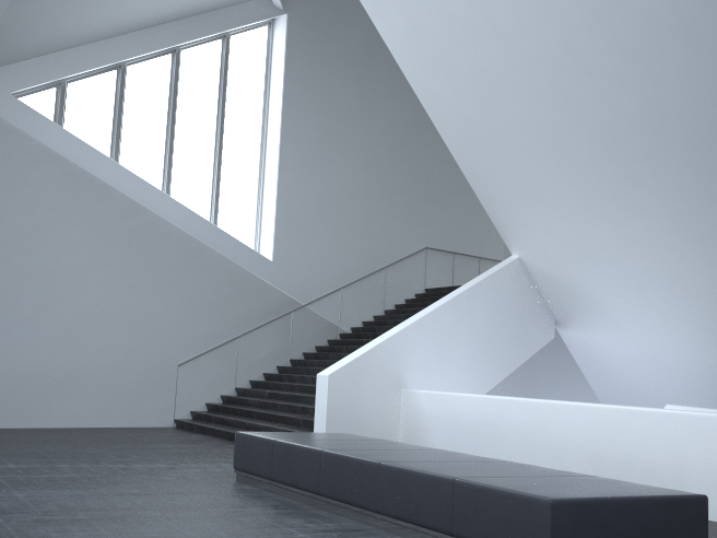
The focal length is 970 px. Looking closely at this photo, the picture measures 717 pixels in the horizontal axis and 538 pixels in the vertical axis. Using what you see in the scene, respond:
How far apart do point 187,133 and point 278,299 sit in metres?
4.22

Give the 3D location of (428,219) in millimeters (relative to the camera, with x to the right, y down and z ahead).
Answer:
(1888, -1331, 25881)

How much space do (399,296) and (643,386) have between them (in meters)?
7.48

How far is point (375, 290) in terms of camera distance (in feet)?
79.9

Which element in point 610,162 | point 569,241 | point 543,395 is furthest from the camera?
point 543,395

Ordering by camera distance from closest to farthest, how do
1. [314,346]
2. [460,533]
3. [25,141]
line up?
1. [460,533]
2. [25,141]
3. [314,346]

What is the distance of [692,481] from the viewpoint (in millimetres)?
10190

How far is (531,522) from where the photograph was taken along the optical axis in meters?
6.61

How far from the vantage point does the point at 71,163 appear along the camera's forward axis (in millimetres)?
18736

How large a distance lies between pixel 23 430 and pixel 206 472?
6.70m

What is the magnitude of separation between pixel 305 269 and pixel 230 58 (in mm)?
5169

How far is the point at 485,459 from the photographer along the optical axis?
30.3ft

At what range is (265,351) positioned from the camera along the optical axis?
21853 mm

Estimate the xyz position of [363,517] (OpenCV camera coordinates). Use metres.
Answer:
(0.05, 2.22, 8.70)

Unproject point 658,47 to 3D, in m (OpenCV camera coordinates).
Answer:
(3.33, -2.46, 10.66)

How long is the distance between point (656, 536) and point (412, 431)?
8468 mm

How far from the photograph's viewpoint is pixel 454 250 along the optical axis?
1045 inches

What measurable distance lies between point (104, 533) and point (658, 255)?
971 centimetres

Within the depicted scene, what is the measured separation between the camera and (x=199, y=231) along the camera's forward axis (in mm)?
20740

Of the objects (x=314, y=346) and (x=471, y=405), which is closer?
(x=471, y=405)

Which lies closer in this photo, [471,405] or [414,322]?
[471,405]

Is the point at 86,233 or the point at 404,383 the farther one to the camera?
the point at 86,233

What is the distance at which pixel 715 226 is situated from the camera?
12670 mm
